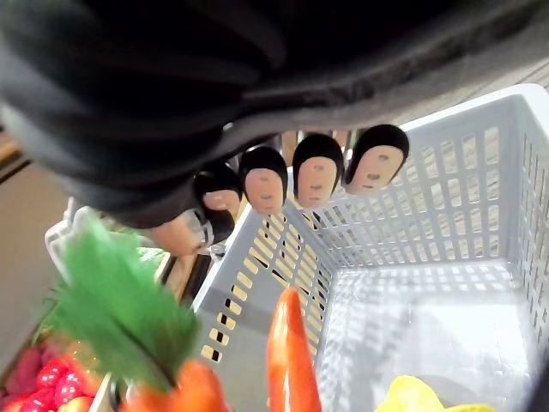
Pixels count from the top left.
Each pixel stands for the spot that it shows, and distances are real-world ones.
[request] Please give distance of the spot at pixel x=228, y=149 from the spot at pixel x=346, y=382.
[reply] Estimated: 0.327 m.
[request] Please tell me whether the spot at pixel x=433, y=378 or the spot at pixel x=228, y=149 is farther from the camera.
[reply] I think the spot at pixel x=433, y=378.
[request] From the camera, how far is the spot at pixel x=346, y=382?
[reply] Approximately 0.299 m.
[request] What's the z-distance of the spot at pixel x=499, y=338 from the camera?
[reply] About 0.252 m from the camera.
